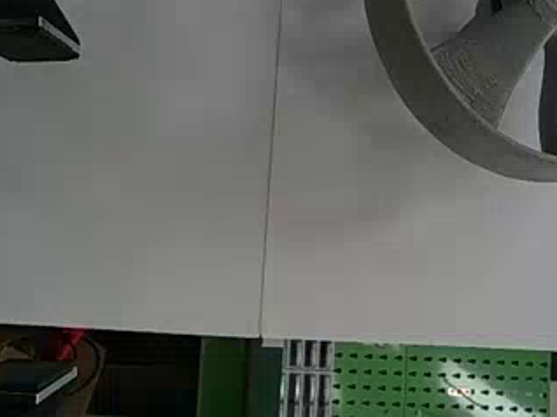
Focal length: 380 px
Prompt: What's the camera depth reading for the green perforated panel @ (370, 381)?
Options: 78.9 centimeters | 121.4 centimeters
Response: 121.4 centimeters

